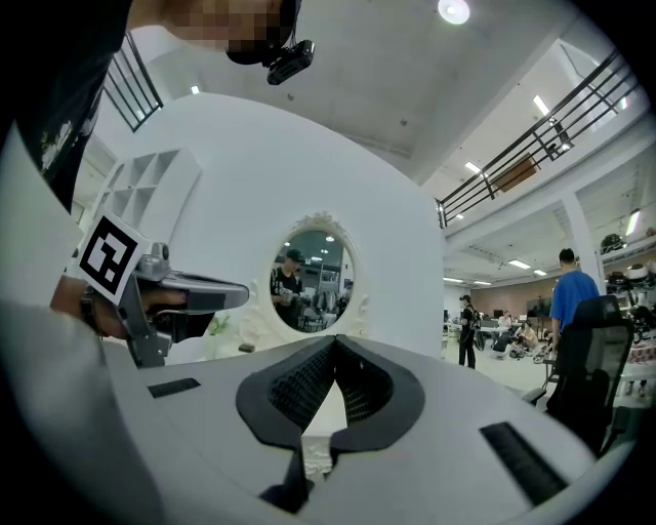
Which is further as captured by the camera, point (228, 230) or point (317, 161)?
point (317, 161)

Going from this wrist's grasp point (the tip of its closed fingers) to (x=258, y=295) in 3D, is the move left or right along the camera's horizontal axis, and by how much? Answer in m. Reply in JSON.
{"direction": "left", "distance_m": 0.349}

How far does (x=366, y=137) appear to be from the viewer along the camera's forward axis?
369.5 cm

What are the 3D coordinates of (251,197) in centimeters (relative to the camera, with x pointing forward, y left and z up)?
(83.5, 48.5, 39.0)

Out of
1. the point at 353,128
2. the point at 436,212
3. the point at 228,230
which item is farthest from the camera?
the point at 353,128

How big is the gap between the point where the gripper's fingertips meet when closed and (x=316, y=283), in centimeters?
70.6

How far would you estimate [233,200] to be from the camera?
0.818 m

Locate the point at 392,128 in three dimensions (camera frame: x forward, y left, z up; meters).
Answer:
(3.197, -1.589, 3.531)

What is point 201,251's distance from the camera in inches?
28.51

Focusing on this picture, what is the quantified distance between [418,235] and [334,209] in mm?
587

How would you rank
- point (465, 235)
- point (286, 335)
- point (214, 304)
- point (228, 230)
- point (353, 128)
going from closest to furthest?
1. point (214, 304)
2. point (286, 335)
3. point (228, 230)
4. point (465, 235)
5. point (353, 128)

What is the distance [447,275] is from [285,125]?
5015 millimetres

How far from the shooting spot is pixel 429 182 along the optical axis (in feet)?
13.038

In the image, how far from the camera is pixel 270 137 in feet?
3.175

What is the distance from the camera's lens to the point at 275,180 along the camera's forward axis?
0.880 meters

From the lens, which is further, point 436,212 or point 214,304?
point 436,212

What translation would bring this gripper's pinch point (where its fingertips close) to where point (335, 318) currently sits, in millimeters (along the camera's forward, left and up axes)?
(671, -26, -241)

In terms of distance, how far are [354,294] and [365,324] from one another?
0.165m

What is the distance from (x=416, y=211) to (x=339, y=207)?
0.575m

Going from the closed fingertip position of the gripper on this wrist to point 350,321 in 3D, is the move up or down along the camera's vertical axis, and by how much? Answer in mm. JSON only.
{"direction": "down", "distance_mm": 245}

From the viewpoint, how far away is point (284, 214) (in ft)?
2.730

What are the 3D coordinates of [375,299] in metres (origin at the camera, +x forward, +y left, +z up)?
(0.800, -0.234, -0.203)

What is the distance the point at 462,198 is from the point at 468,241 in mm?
1166

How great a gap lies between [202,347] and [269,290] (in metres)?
0.441

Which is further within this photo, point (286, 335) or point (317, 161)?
point (317, 161)

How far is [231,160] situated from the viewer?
0.879m

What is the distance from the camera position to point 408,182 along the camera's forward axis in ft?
3.520
